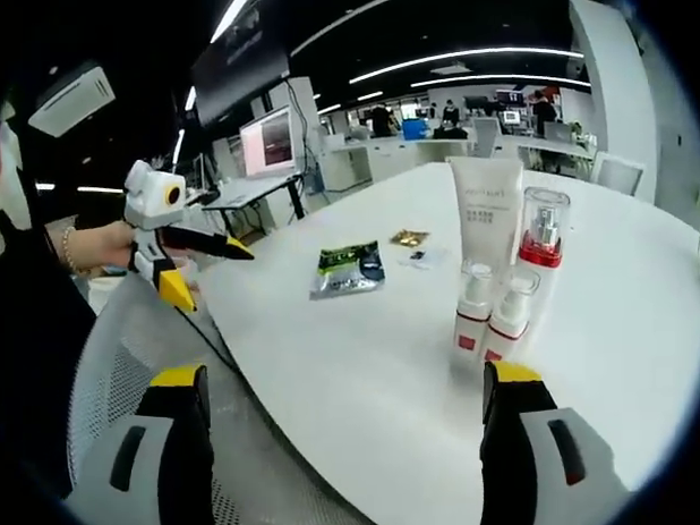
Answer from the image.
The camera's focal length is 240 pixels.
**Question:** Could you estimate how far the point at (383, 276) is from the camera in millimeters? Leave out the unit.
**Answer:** 377

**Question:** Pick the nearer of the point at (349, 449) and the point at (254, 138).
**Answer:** point at (349, 449)

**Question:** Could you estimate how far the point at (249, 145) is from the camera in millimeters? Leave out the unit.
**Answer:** 832

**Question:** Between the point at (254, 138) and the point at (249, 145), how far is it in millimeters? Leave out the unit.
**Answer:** 45

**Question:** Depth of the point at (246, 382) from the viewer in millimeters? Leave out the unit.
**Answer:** 260

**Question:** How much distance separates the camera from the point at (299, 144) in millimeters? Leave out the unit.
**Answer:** 720

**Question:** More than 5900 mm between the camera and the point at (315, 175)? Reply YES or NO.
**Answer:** NO

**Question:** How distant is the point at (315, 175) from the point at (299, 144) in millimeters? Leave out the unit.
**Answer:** 3437

